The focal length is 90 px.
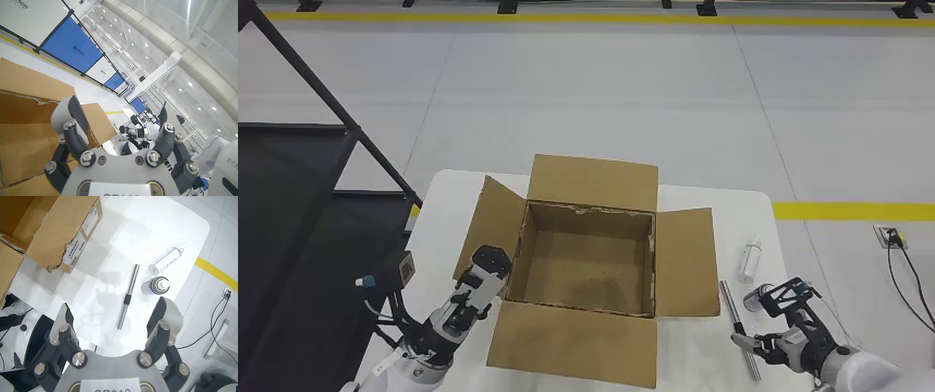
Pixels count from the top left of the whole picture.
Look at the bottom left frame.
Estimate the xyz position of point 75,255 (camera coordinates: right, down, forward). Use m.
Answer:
(-0.132, -0.130, 0.284)

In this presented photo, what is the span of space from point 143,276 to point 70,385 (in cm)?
30.9

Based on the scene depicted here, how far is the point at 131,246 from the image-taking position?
304 mm

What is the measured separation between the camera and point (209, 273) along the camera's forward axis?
0.86 meters

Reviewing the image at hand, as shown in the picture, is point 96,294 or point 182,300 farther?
point 182,300

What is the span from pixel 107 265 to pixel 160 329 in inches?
10.93

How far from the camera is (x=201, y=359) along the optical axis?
2.853ft

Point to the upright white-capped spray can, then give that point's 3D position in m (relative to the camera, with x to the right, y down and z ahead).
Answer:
[155, 286], at (0.094, -0.020, 0.211)

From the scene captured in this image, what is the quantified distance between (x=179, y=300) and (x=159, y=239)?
0.79 metres

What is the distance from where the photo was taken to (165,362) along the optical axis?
2.866 feet

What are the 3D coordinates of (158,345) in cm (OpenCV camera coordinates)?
(3.2, 3.8, 6.6)

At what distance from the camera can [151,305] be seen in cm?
31.1

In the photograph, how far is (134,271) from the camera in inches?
11.82

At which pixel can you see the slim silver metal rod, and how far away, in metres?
[131,288], 0.303 metres

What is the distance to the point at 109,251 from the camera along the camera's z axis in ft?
1.01

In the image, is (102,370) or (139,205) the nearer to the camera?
(102,370)

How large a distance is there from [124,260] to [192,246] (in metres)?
0.25

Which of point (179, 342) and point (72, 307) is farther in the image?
point (179, 342)

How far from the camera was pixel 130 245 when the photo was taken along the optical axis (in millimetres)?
304
